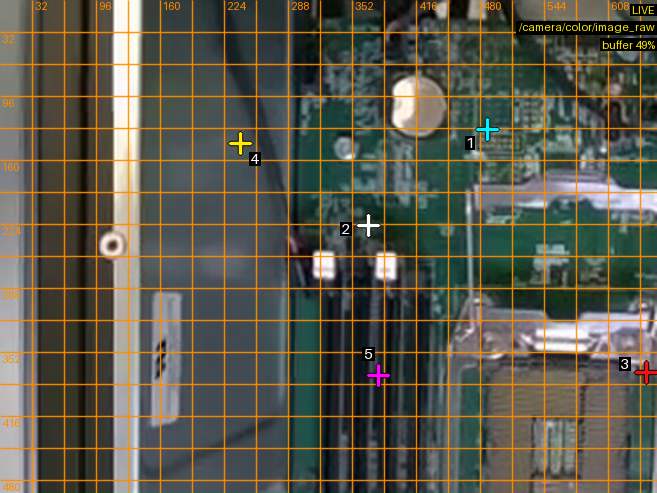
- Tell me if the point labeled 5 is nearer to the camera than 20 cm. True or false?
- False
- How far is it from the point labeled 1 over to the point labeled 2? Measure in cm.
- 5.2 cm
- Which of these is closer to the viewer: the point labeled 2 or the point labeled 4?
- The point labeled 4
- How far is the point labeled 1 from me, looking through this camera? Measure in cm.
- 31.5 cm
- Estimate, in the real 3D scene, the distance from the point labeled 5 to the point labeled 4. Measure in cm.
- 9.3 cm
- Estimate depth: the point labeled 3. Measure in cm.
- 29.6 cm
